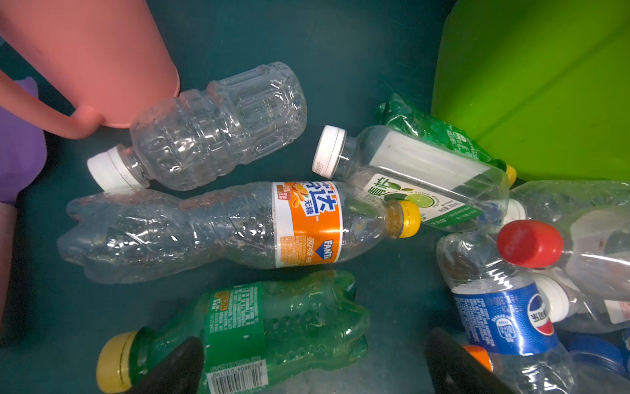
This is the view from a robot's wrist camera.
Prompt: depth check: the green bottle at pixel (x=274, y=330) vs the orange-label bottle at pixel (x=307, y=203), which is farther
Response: the orange-label bottle

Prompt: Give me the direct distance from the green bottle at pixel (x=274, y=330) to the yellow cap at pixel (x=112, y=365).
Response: 9 centimetres

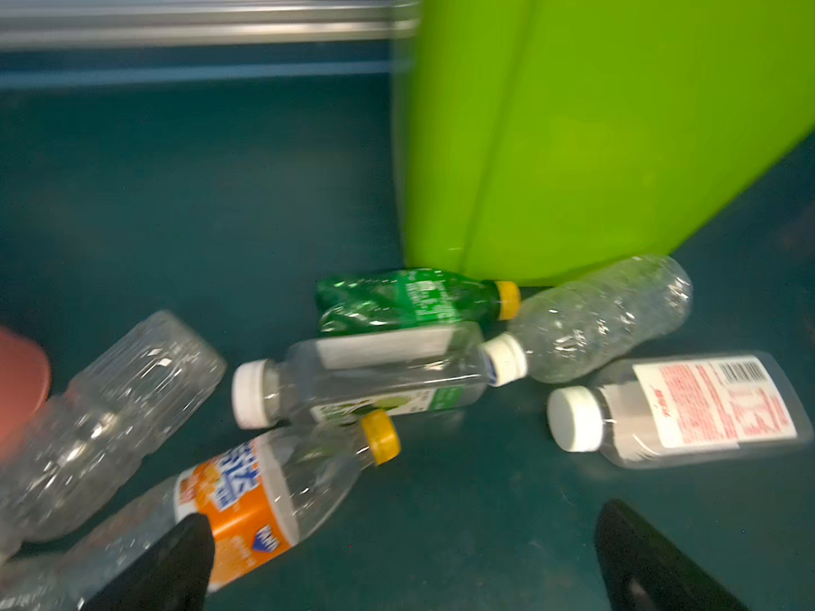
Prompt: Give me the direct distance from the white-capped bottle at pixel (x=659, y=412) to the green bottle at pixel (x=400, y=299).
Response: 18 centimetres

